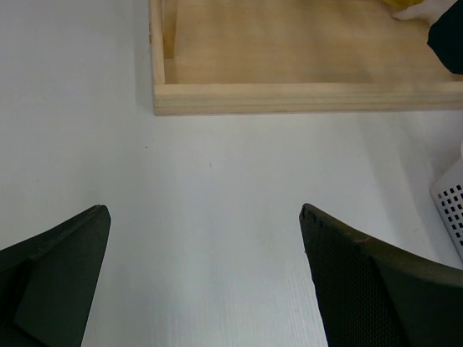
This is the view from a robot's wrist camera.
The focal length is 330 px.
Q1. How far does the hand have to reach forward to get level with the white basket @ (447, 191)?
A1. 16.6cm

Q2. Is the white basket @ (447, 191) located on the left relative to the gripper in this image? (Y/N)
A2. N

